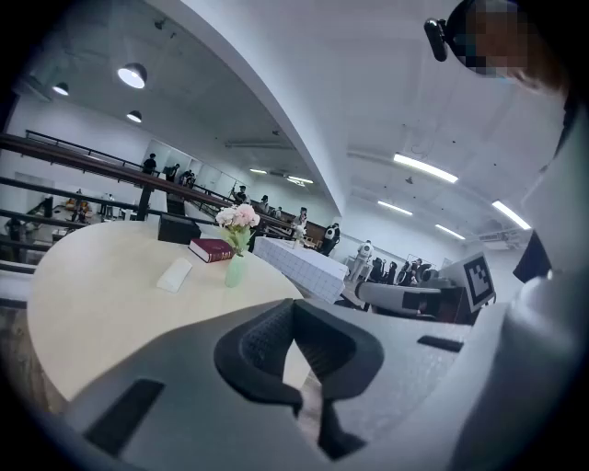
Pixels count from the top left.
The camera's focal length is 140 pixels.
Input: Is pixel (184, 138) nearer the camera than pixel (242, 248), or is it the reverse?
Output: Pixel (242, 248)
Input: Find the distance between pixel (323, 131) and pixel (242, 248).
Output: 2.52 m
Input: is pixel (323, 131) behind pixel (398, 245) depth-wise
Output: No
Input: Which is nearer to the camera, would you say: pixel (219, 281) or pixel (256, 277)?
Output: Pixel (219, 281)
